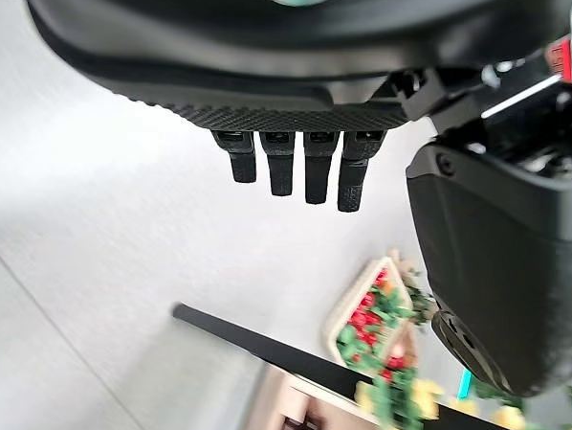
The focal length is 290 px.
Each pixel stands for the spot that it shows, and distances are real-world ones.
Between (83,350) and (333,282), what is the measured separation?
0.718 metres

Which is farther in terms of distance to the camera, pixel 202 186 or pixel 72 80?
pixel 202 186

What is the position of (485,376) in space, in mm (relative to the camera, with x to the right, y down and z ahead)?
(64, 52, 92)

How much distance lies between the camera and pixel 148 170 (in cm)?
59.7

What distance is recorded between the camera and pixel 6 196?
0.450 m

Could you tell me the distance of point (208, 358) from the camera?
0.670m

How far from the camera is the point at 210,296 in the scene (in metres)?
0.683

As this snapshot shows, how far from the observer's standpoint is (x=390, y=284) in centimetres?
115.6

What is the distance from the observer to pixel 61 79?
501 mm

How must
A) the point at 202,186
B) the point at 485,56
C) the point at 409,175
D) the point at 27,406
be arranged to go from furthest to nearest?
1. the point at 202,186
2. the point at 27,406
3. the point at 409,175
4. the point at 485,56

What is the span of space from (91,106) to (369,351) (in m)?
1.092

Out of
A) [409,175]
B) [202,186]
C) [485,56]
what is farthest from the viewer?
[202,186]

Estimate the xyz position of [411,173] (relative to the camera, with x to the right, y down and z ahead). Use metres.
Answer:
(0.036, -0.012, 0.082)

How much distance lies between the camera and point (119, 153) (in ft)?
1.836

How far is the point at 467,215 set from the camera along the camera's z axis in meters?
0.070

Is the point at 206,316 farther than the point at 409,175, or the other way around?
the point at 206,316

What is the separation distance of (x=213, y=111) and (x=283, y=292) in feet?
2.640

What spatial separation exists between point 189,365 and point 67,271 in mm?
313

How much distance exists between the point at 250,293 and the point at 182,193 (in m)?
0.306

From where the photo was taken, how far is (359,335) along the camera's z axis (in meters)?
1.023

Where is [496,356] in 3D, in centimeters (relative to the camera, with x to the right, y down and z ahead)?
(5.9, 3.9, 7.9)

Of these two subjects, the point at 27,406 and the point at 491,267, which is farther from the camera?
the point at 27,406

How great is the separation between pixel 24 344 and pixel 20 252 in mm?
141
